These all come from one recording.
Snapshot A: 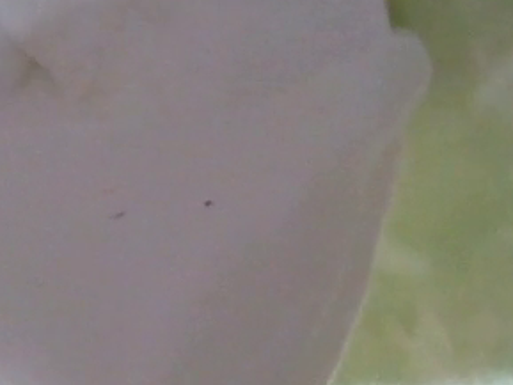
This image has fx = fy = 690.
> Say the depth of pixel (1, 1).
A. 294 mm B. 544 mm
A. 294 mm
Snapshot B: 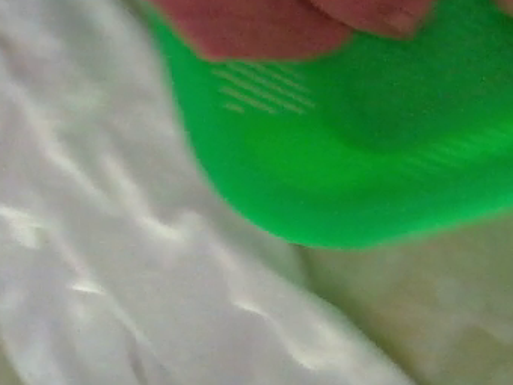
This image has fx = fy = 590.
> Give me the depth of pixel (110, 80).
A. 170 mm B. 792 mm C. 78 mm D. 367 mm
D. 367 mm
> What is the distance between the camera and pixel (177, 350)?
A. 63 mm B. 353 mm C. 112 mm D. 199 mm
B. 353 mm
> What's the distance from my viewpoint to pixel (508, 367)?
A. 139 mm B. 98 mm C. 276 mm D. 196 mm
C. 276 mm
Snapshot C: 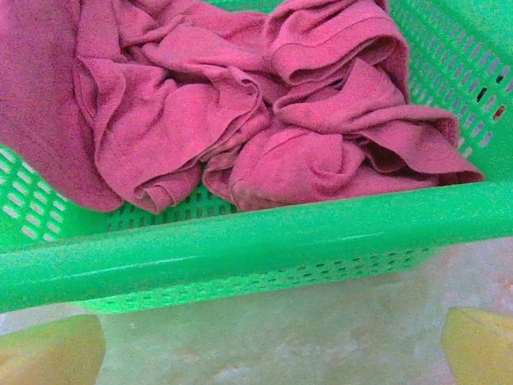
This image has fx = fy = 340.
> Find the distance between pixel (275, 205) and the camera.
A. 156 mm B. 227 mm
A. 156 mm
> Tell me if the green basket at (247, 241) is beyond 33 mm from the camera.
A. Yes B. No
A. Yes
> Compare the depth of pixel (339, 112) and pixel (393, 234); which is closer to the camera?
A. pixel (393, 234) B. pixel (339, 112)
A. pixel (393, 234)
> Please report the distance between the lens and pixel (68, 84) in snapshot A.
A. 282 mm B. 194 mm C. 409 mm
A. 282 mm
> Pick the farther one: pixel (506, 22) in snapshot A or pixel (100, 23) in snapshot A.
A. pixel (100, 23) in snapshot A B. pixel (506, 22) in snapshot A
A. pixel (100, 23) in snapshot A
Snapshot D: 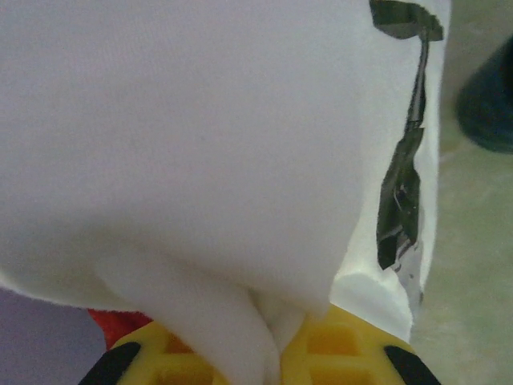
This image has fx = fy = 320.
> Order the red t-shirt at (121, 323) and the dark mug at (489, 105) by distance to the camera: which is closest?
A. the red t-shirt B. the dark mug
B. the dark mug
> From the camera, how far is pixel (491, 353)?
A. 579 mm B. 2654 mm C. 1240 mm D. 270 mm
D. 270 mm
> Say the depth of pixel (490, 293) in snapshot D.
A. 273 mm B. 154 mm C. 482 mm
A. 273 mm
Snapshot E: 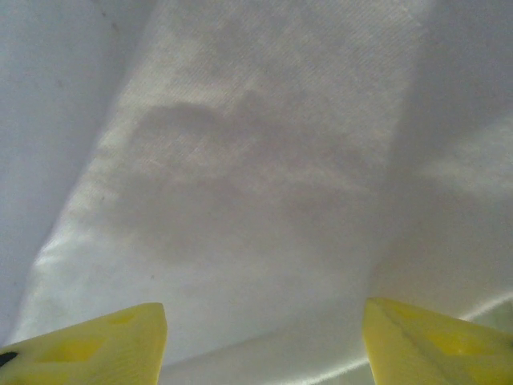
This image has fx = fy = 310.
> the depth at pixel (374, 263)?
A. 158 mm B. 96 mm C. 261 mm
B. 96 mm
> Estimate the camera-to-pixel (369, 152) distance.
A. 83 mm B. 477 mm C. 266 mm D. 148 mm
A. 83 mm
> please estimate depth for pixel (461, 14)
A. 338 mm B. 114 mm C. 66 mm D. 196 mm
C. 66 mm
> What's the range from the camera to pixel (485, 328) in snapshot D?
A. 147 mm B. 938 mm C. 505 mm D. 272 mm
D. 272 mm
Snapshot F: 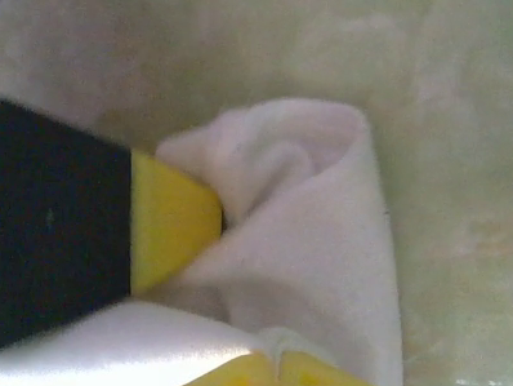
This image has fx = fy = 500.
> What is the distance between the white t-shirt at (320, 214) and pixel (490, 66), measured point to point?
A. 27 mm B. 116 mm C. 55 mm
C. 55 mm
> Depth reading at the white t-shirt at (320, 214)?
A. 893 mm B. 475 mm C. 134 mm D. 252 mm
C. 134 mm
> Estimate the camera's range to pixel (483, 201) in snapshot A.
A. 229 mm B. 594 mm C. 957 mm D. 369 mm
A. 229 mm
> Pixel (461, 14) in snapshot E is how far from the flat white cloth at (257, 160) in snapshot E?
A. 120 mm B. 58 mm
B. 58 mm
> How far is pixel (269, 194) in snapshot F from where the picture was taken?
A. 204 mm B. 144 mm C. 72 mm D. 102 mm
B. 144 mm
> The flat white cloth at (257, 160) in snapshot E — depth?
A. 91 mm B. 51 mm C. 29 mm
A. 91 mm
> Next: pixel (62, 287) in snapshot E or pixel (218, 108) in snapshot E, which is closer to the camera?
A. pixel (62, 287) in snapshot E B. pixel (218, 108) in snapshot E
B. pixel (218, 108) in snapshot E
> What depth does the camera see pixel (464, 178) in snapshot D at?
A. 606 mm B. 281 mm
B. 281 mm
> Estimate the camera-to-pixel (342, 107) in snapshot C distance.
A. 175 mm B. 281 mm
A. 175 mm
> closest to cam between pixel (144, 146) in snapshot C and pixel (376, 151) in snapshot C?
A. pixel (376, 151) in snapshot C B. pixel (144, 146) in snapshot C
A. pixel (376, 151) in snapshot C
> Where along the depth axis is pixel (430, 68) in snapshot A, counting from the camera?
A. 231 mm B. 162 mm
A. 231 mm
